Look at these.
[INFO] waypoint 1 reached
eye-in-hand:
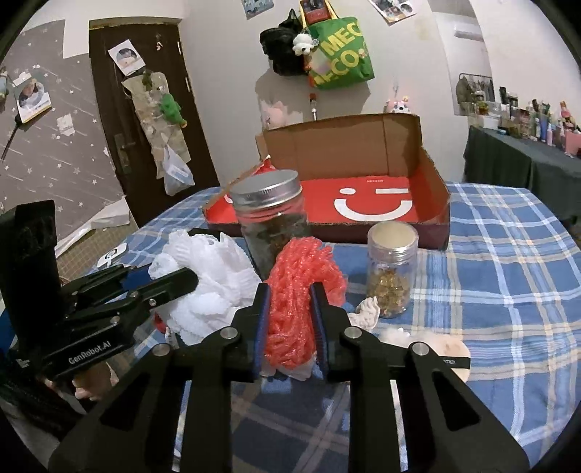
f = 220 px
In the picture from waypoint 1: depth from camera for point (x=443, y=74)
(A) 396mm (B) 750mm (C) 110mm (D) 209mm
B
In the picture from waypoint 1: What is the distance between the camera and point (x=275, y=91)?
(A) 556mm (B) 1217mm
B
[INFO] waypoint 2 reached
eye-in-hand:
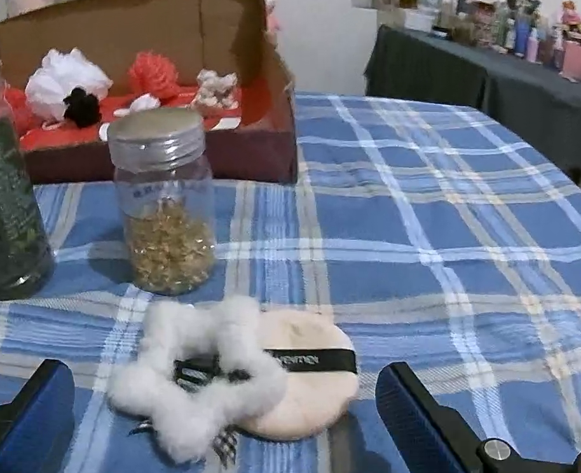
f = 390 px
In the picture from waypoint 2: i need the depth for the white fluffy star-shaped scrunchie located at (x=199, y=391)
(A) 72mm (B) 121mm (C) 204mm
B
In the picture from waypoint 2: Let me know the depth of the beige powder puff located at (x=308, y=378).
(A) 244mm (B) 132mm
B
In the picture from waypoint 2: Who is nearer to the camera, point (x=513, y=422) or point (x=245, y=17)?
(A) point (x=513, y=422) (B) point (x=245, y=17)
A
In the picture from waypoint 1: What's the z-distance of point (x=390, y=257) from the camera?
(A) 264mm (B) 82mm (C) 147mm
C
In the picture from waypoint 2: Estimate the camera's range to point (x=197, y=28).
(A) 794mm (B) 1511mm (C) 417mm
C
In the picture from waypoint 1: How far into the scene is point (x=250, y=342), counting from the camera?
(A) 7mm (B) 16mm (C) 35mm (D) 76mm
D
